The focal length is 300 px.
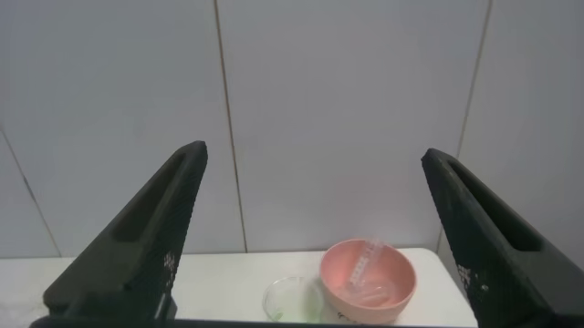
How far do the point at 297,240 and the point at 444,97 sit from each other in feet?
1.242

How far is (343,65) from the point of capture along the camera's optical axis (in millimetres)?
461

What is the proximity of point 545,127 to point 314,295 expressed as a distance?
490 millimetres

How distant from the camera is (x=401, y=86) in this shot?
1.555ft

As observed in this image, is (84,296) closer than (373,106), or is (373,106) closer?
(84,296)

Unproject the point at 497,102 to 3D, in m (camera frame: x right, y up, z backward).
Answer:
(0.341, 0.106, -0.481)

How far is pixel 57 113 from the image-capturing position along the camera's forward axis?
0.498 metres

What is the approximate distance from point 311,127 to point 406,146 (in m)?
0.171

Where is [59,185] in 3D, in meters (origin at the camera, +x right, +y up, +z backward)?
(-0.439, -0.035, -0.559)

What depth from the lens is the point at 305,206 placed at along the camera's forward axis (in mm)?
576

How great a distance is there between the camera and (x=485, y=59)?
454mm

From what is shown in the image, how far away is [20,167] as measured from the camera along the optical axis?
54.2cm

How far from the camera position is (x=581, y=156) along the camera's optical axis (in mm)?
520

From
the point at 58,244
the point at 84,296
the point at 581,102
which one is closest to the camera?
the point at 84,296

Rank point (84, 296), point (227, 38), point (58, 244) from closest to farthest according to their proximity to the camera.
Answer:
point (84, 296) < point (227, 38) < point (58, 244)

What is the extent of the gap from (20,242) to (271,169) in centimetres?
56.2

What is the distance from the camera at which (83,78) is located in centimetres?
47.2

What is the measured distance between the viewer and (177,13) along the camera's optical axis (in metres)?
0.431

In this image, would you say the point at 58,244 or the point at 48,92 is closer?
the point at 48,92

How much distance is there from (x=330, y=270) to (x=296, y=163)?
7.65 inches

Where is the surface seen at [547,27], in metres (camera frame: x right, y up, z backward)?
(0.381, 0.206, -0.433)

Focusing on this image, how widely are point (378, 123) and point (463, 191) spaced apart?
0.426 m

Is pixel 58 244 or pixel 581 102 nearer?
pixel 581 102
